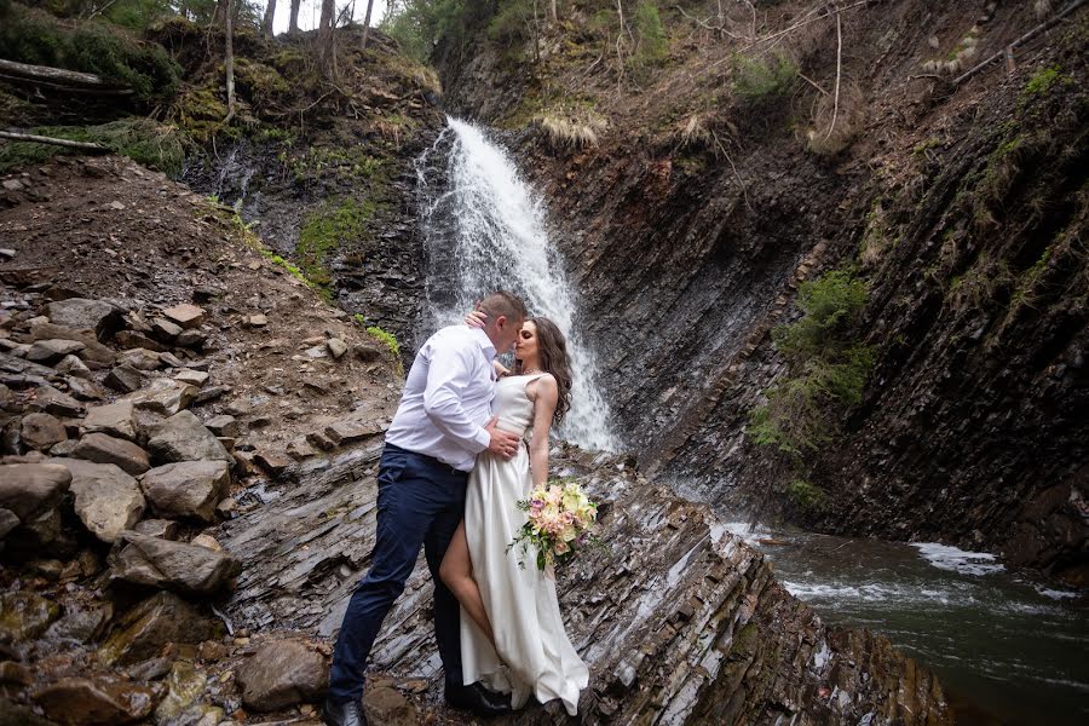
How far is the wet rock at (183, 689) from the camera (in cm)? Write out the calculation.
Edge pixels: (191, 663), (168, 725)
Real size: about 36.0 cm
Size in the image = sqrt((191 - 168)^2 + (725 - 663)^2) = 66 px
Focal length: about 550 px
Depth = focal length * real size / size in the image = 550 * 36.0 / 66 = 300.0 cm
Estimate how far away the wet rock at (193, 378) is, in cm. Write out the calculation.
Edge pixels: (175, 374), (208, 380)
Real size: about 38.1 cm
Size in the image = sqrt((208 - 175)^2 + (380 - 374)^2) = 34 px
Depth = focal length * real size / size in the image = 550 * 38.1 / 34 = 616.3 cm
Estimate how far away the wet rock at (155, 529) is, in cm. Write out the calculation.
Edge pixels: (135, 525), (177, 532)
Real size: about 31.3 cm
Size in the image = sqrt((177 - 135)^2 + (532 - 525)^2) = 43 px
Depth = focal length * real size / size in the image = 550 * 31.3 / 43 = 400.3 cm
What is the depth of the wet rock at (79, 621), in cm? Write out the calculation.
Edge pixels: (46, 633), (111, 620)
Real size: about 37.1 cm
Size in the image = sqrt((111 - 46)^2 + (633 - 620)^2) = 66 px
Depth = focal length * real size / size in the image = 550 * 37.1 / 66 = 309.2 cm
